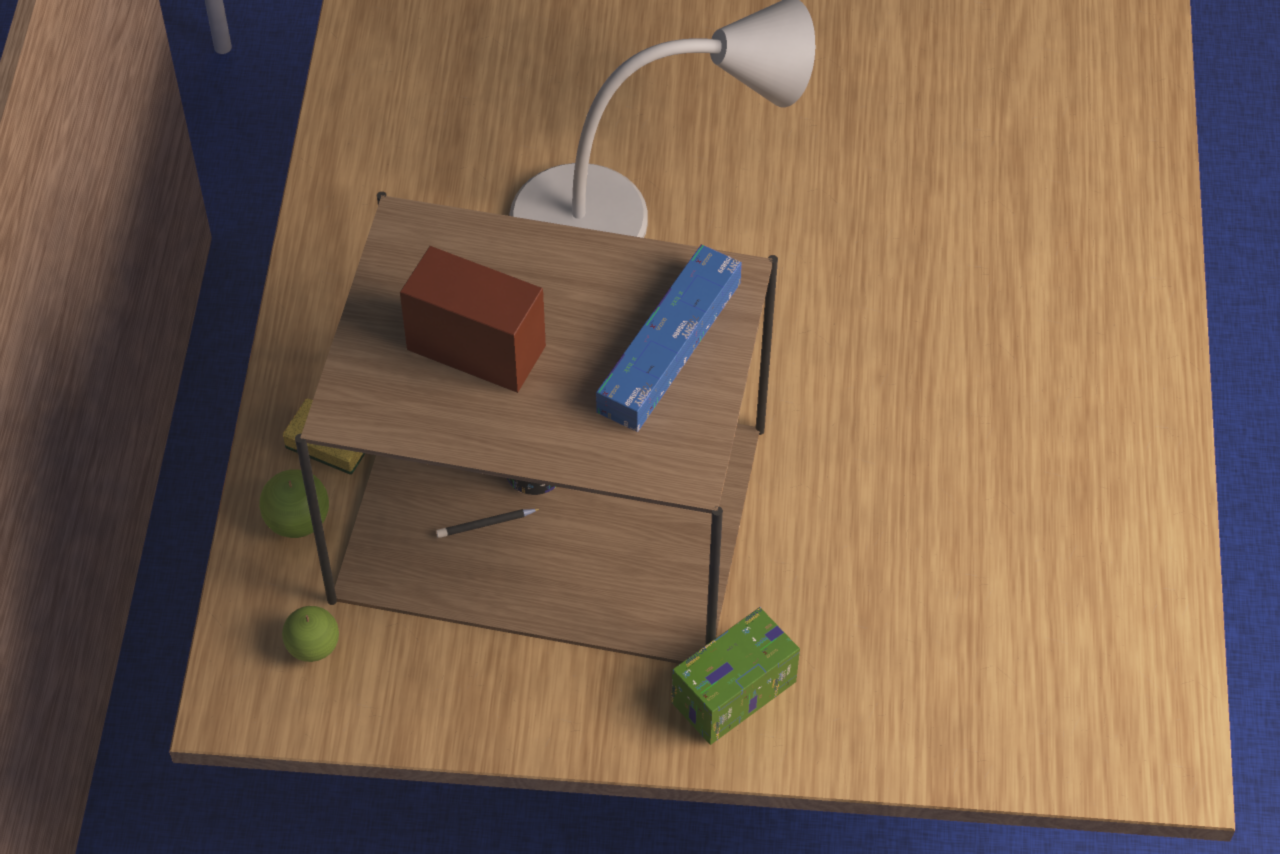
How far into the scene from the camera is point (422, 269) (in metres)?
2.49

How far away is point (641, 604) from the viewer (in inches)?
108.38

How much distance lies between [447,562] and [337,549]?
0.12 metres

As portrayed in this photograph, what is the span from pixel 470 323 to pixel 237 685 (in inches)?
20.46

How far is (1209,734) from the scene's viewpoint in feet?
8.78

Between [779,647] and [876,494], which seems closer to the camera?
[779,647]

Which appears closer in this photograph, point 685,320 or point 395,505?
point 685,320

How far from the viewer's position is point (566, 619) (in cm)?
274.2

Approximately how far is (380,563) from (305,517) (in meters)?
0.10

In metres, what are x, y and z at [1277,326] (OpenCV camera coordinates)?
(0.955, -0.151, 3.799)

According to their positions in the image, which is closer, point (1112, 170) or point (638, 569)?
point (638, 569)

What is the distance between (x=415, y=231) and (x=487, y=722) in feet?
1.72

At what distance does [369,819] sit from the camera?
10.978 feet

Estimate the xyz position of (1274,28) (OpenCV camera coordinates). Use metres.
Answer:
(1.035, -0.650, 4.134)

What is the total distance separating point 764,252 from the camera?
9.945 ft

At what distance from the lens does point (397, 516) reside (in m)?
2.81

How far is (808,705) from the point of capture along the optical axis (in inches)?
106.02

